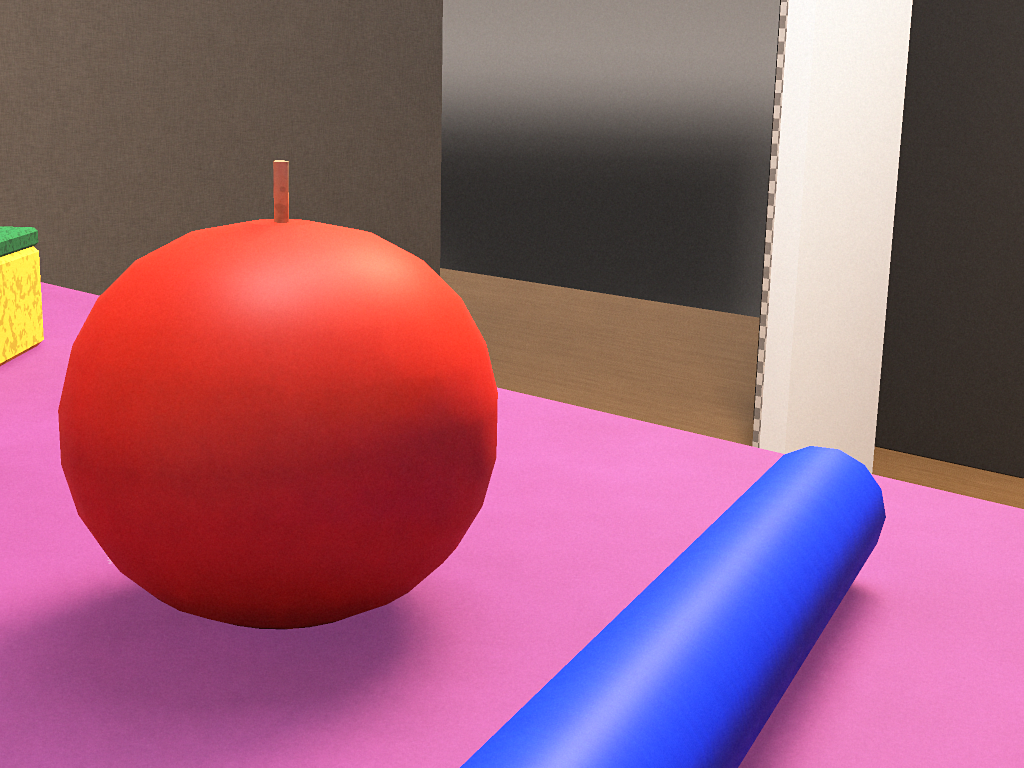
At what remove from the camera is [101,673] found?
211mm

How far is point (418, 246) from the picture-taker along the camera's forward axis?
17.757 ft

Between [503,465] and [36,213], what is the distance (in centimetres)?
370.9

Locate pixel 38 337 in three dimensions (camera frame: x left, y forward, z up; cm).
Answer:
(16.2, 45.6, 1.6)

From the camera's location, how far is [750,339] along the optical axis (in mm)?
4898

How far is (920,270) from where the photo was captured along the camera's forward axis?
330.3 cm

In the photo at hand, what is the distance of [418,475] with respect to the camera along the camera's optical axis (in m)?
0.21

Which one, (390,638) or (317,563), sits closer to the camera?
(317,563)

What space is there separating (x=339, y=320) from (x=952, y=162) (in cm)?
323.8

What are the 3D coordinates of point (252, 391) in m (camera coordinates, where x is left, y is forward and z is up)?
(0.038, 0.195, -0.001)

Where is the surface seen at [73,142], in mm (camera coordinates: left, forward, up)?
(1263, 3832, 695)

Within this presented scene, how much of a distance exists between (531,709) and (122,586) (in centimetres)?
12.2

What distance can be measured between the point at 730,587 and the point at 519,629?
0.06m

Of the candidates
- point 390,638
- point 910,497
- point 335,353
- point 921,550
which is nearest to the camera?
point 335,353

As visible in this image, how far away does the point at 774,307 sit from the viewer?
145.4cm

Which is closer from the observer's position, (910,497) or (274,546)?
(274,546)

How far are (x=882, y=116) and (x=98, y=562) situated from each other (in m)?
1.39

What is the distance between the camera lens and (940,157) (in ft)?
10.58

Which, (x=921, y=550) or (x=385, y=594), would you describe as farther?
(x=921, y=550)

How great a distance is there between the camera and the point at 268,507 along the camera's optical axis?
197mm

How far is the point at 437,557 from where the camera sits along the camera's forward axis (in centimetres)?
22.1

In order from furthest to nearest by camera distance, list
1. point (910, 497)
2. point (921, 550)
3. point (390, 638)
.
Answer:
point (910, 497)
point (921, 550)
point (390, 638)

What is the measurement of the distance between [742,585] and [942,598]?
0.08 m
